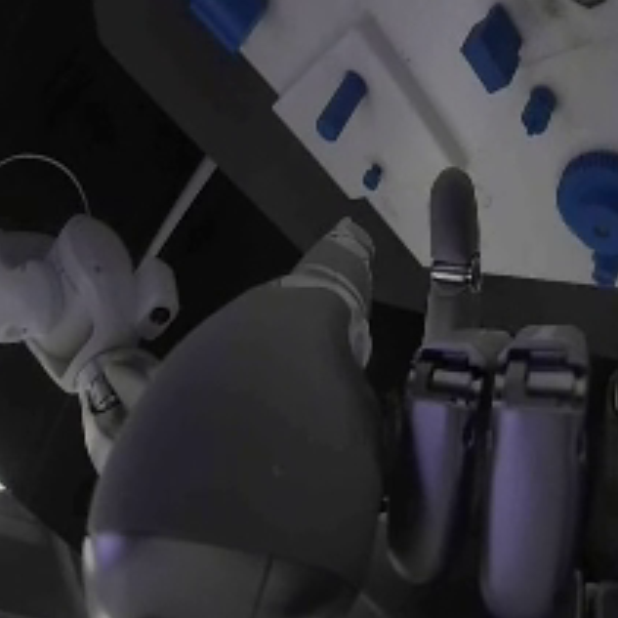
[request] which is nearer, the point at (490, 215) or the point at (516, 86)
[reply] the point at (516, 86)
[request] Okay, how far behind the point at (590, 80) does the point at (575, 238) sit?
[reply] 0.086 m
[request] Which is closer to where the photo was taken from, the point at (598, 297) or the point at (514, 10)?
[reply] the point at (514, 10)
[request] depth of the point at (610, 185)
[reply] 0.161 m
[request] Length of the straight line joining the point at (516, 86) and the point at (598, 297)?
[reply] 0.186 m
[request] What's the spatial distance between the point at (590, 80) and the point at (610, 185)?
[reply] 0.048 m
